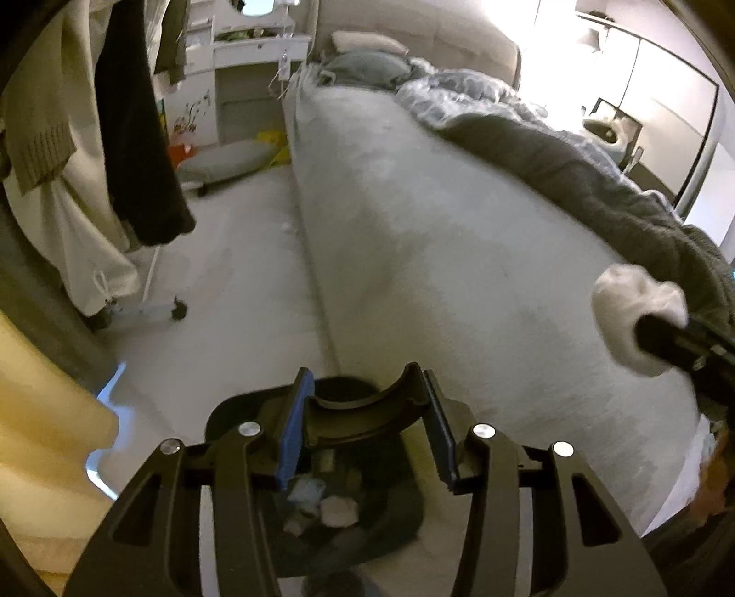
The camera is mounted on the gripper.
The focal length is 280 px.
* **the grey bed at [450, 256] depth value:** 26.2 cm.
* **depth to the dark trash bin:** 43.8 cm.
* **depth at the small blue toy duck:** Not in this picture.
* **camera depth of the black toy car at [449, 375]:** Not found.
